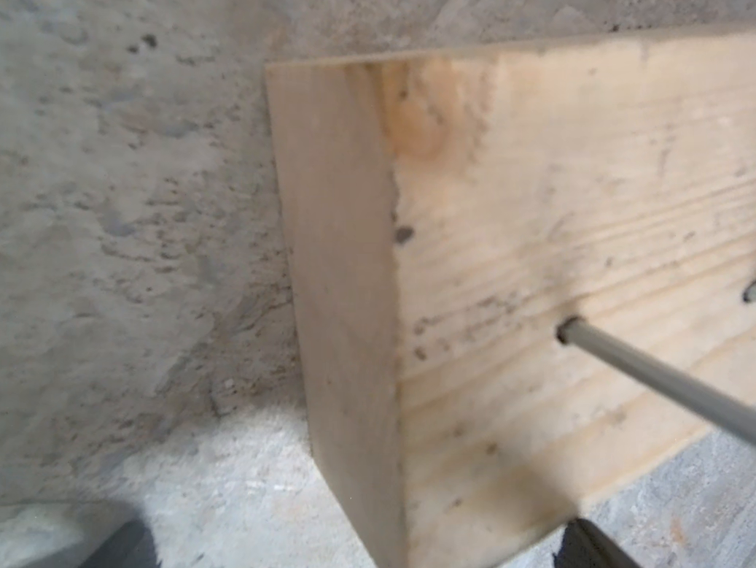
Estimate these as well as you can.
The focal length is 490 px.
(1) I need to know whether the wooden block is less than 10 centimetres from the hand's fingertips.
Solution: Yes.
